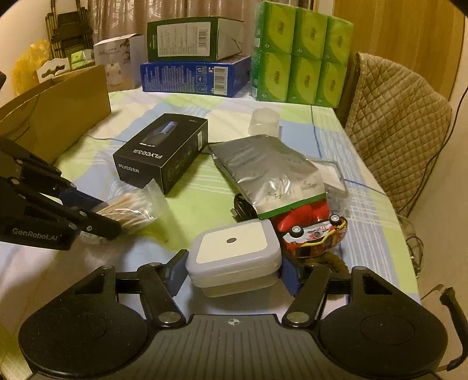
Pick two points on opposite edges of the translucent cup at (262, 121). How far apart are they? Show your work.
Physical size ≈ 5.3 cm
Edge pixels: (250, 121), (279, 123)
Size in the image = √((279 - 250)² + (123 - 121)²) = 29 px
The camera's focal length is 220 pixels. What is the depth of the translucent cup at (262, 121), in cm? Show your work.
Distance = focal length × physical size / size in the image = 220 × 5.3 / 29 = 40.2 cm
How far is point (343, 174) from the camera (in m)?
0.305
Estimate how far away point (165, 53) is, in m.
0.460
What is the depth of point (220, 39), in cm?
43.2
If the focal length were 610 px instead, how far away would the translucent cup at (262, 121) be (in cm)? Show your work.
Distance = focal length × physical size / size in the image = 610 × 5.3 / 29 = 111.5 cm
